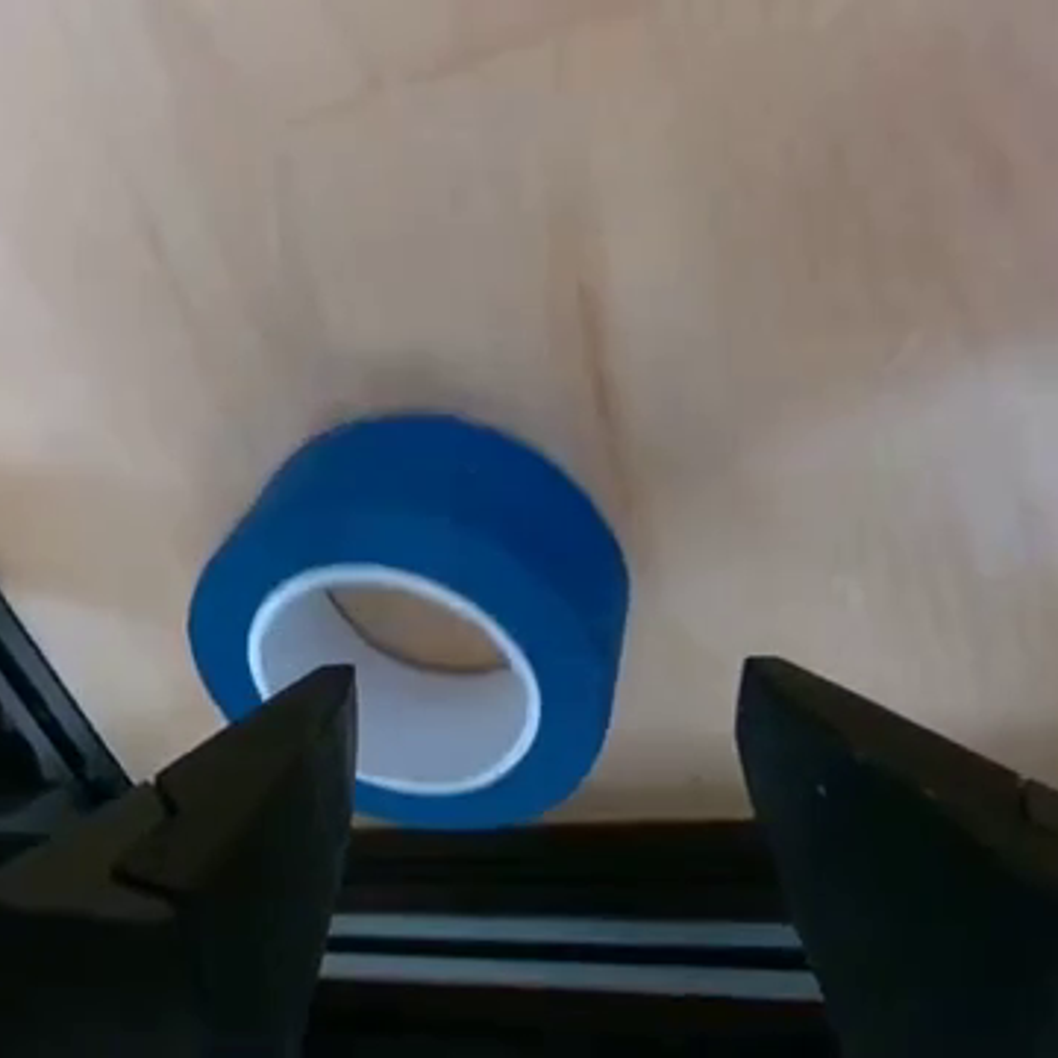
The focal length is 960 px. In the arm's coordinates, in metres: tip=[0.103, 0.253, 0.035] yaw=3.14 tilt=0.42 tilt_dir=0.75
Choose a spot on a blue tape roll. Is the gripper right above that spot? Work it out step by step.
Blue tape roll: at (412, 504)
Spot straight below the gripper: (572, 618)
Gap right in the picture: about -0.022 m
Gap up in the picture: about 0.012 m
Picture right, in the arm's axes = (cos(yaw), sin(yaw)) = (cos(3.14), sin(3.14)) = (-1.000, 0.002)
Picture up, in the arm's axes = (-sin(yaw), cos(yaw)) = (-0.002, -1.000)
Move = gap right * picture right + gap up * picture up = -0.022 * (-1.000, 0.002) + 0.012 * (-0.002, -1.000) = (0.022, -0.012) m
New position = tip + move = (0.103, 0.253) + (0.022, -0.012) = (0.125, 0.241) m
Length of the move = sqrt(0.022^2 + (-0.012)^2) = 0.025 m
Lined up (within 0.02 m)? 0.025 >= 0.02, so no
